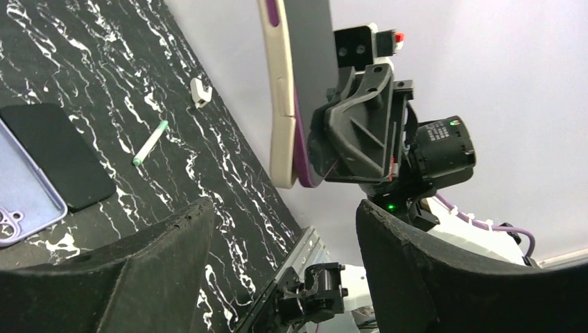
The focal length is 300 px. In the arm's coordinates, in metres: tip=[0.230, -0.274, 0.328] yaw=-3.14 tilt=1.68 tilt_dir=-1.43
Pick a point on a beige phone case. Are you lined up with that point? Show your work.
Beige phone case: pixel (282, 173)
Where the gripper would land if it went straight down: below the image
Error right in the image ≈ -0.005 m
Error up in the image ≈ 0.018 m
Image right, in the arm's axes = (cos(yaw), sin(yaw)) = (cos(-3.14), sin(-3.14)) = (-1.000, -0.002)
Image up, in the arm's axes = (-sin(yaw), cos(yaw)) = (0.002, -1.000)
Move = error right * image right + error up * image up = -0.005 * (-1.000, -0.002) + 0.018 * (0.002, -1.000) = (0.005, -0.018) m
New position = tip + move = (0.230, -0.274) + (0.005, -0.018) = (0.235, -0.292) m
Length of the move = sqrt(0.005^2 + (-0.018)^2) = 0.019 m
Lined up (within 0.02 m)? 0.019 < 0.02, so yes
